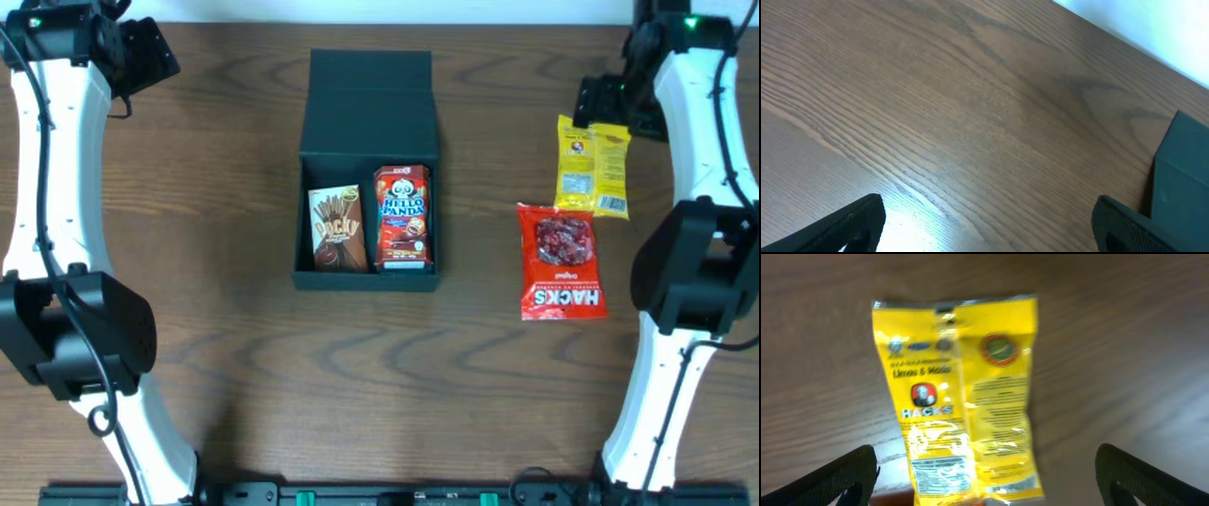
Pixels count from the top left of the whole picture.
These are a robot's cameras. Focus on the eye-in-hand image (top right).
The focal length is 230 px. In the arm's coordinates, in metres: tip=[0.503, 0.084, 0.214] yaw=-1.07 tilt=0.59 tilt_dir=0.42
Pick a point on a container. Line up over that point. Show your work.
Container: pixel (1181, 174)
Going straight down, the gripper lands at: (977, 170)
Error right in the picture: about 0.288 m
Error up in the picture: about -0.005 m
Picture right, in the arm's axes = (cos(yaw), sin(yaw)) = (cos(-1.07), sin(-1.07)) = (0.480, -0.877)
Picture up, in the arm's axes = (-sin(yaw), cos(yaw)) = (0.877, 0.480)
Move = error right * picture right + error up * picture up = 0.288 * (0.480, -0.877) + (-0.005) * (0.877, 0.480) = (0.134, -0.255) m
Target = tip + move = (0.503, 0.084) + (0.134, -0.255) = (0.637, -0.171) m
Length of the move = sqrt(0.134^2 + (-0.255)^2) = 0.288 m
Lined up already (within 0.02 m)? 0.288 >= 0.02, so no
